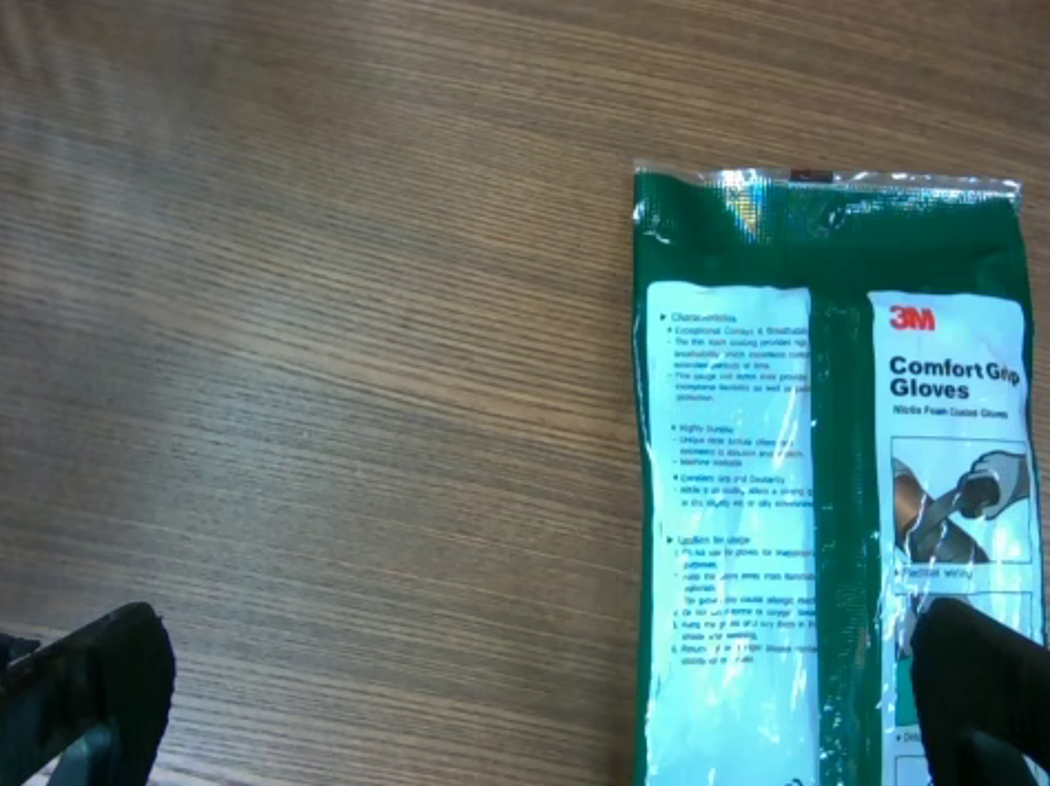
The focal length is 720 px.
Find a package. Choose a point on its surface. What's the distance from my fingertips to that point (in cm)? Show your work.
Where the fingertips would meet: at (540, 644), depth ≈ 9.5 cm
Package: at (834, 313), depth ≈ 23.2 cm
Ahead = object depth - fingertip depth = 23.2 - 9.5 = 13.7 cm
Right of the fingertips ≈ 9.3 cm
Down from the fingertips ≈ -5.8 cm
Total distance = sqrt(ahead^2 + right^2 + down^2) = sqrt(13.7^2 + 9.3^2 + (-5.8)^2) = 17.5 cm
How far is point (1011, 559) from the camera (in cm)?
22.5
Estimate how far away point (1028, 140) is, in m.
0.26
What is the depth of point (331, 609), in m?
0.22
